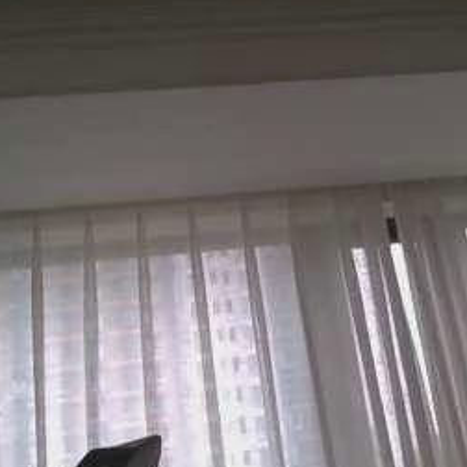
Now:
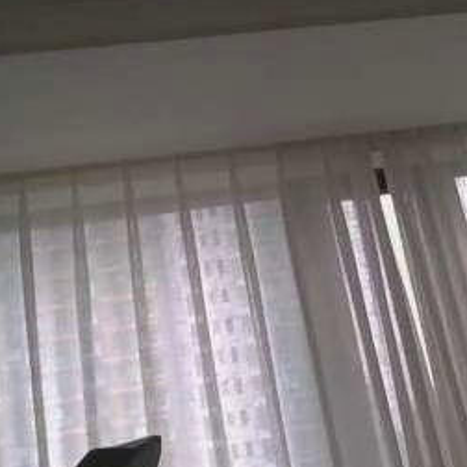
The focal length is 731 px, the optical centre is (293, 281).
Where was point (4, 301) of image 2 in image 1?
[13, 332]
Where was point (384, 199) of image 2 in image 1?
[394, 247]
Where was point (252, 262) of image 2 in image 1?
[261, 304]
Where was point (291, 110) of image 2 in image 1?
[305, 158]
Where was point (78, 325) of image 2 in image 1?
[85, 358]
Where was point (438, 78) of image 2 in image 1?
[451, 132]
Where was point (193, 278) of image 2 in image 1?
[201, 317]
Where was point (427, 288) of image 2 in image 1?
[434, 338]
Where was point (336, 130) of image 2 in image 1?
[349, 179]
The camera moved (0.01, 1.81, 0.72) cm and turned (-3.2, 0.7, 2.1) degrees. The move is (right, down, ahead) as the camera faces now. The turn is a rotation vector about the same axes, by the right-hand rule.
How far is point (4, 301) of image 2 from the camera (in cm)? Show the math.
In image 1: (13, 332)
Lens distortion: small
With the camera's turn undone = (13, 332) rotated by (3.2, -0.7, -2.1) degrees = (5, 302)
Shift in x = 5 − 4 = 1 px, too small to triangulate
Estimated depth ≈ 251.7 cm
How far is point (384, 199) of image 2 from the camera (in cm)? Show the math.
In image 1: (394, 247)
Lens distortion: small
With the camera's turn undone = (394, 247) rotated by (3.2, -0.7, -2.1) degrees = (383, 202)
Shift in y = 202 − 199 = 3 px, too small to triangulate
Estimated depth ≈ 283.0 cm
